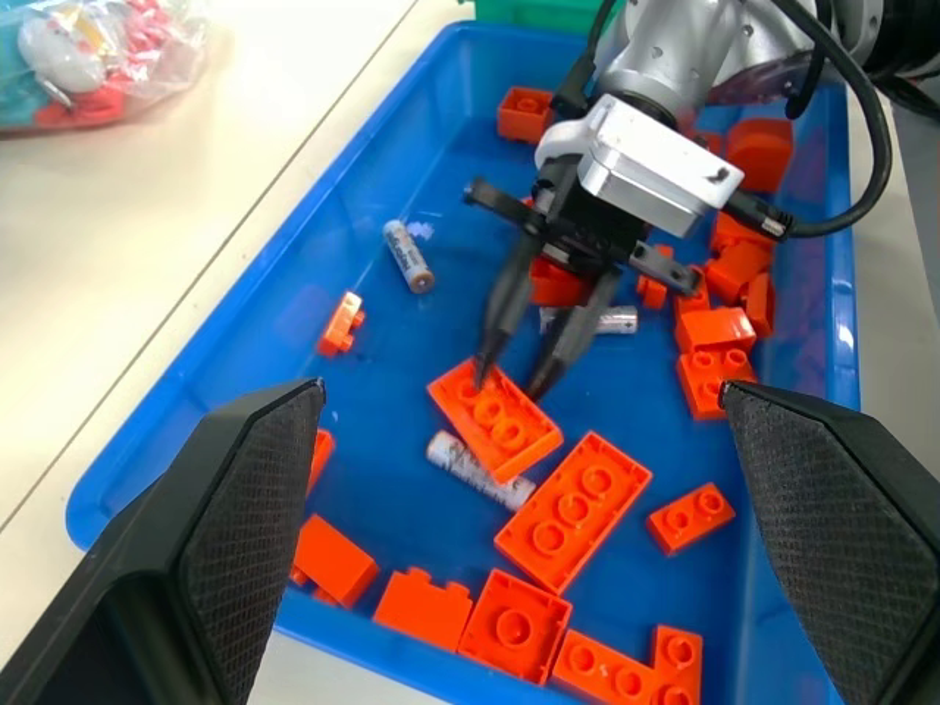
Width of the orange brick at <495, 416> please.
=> approximately 3.2 cm
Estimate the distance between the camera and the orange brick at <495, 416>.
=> approximately 24.3 cm
